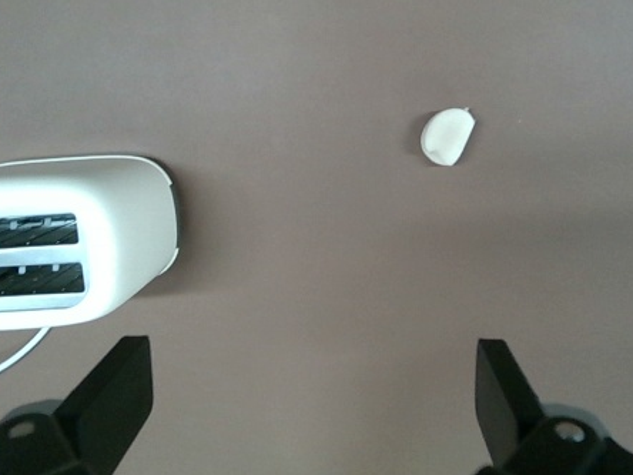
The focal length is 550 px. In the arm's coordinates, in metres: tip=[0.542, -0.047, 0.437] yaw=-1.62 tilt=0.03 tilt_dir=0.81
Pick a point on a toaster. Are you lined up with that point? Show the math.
Toaster: at (22, 260)
Where the gripper would land: (347, 191)
Error right in the image ≈ -0.288 m
Error up in the image ≈ -0.042 m
Image right, in the arm's axes = (cos(yaw), sin(yaw)) = (cos(-1.62), sin(-1.62)) = (-0.049, -0.999)
Image up, in the arm's axes = (-sin(yaw), cos(yaw)) = (0.999, -0.049)
Move = error right × image right + error up × image up = -0.288 × (-0.049, -0.999) + (-0.042) × (0.999, -0.049) = (-0.028, 0.290) m
Target = tip + move = (0.542, -0.047) + (-0.028, 0.290) = (0.514, 0.243) m
Length of the move = √((-0.028)² + 0.290²) = 0.291 m
Lined up (within 0.02 m)? 0.291 ≥ 0.02, so no
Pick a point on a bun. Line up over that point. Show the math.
Bun: at (445, 136)
Where the gripper would land: (347, 191)
Error right in the image ≈ 0.104 m
Error up in the image ≈ 0.058 m
Image right, in the arm's axes = (cos(yaw), sin(yaw)) = (cos(-1.62), sin(-1.62)) = (-0.049, -0.999)
Image up, in the arm's axes = (-sin(yaw), cos(yaw)) = (0.999, -0.049)
Move = error right × image right + error up × image up = 0.104 × (-0.049, -0.999) + 0.058 × (0.999, -0.049) = (0.053, -0.107) m
Target = tip + move = (0.542, -0.047) + (0.053, -0.107) = (0.595, -0.154) m
Length of the move = √(0.053² + (-0.107)²) = 0.119 m
Already lined up (within 0.02 m)? 0.119 ≥ 0.02, so no
